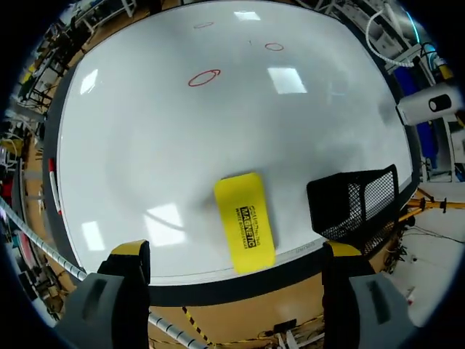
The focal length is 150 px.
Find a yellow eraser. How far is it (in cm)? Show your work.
Location: (240, 194)
Edges: (224, 228), (267, 218)
Size in the image = sqrt((267 - 224)^2 + (228 - 218)^2) = 44 px
Real size: about 4.6 cm
Distance from the camera = focal length * real size / size in the image = 150 * 4.6 / 44 = 15.7 cm
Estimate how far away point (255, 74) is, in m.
0.185
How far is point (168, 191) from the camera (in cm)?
17.2
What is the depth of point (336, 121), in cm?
19.2
